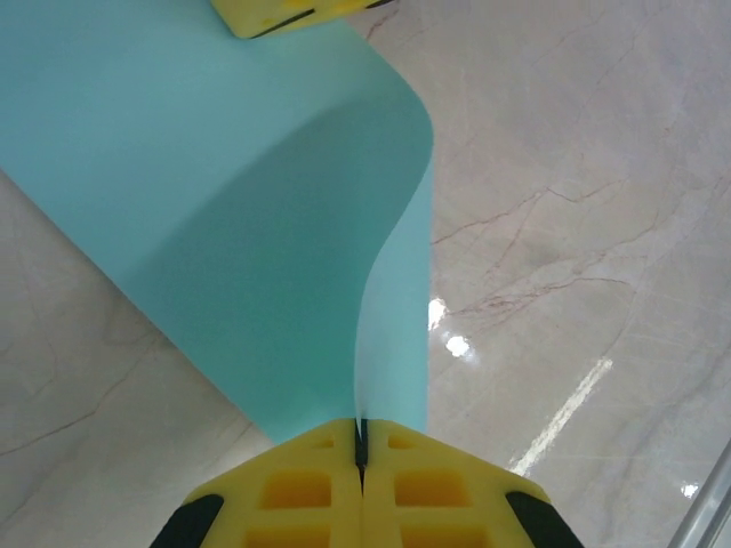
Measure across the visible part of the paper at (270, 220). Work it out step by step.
True size ≈ 10.4 cm
Edges: (53, 220), (427, 220)
Apparent size = 427 - 53 = 374 px
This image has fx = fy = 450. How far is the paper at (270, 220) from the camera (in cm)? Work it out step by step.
Distance = focal length · true size / apparent size = 450 · 10.4 / 374 = 12.5 cm
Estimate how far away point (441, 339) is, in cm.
14.9
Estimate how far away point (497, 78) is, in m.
0.160
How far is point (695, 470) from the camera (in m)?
0.204
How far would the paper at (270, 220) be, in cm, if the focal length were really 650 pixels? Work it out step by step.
Distance = focal length · true size / apparent size = 650 · 10.4 / 374 = 18.1 cm
